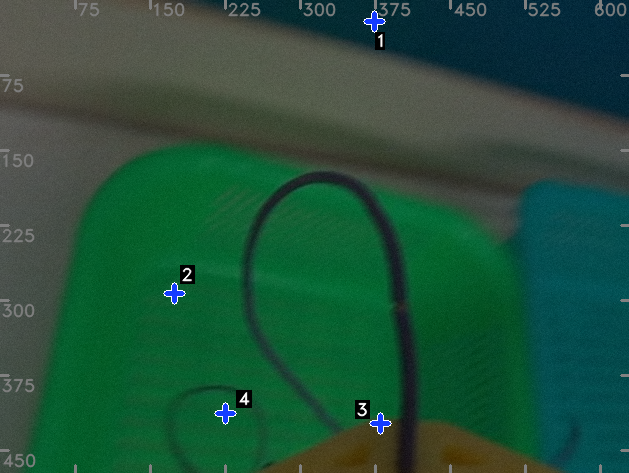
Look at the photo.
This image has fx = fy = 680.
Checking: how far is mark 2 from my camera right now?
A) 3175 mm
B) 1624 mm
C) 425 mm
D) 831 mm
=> C
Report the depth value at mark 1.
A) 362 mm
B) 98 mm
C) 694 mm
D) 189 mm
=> A
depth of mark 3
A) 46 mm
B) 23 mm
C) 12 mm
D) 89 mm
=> D
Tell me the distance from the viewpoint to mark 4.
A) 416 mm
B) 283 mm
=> A
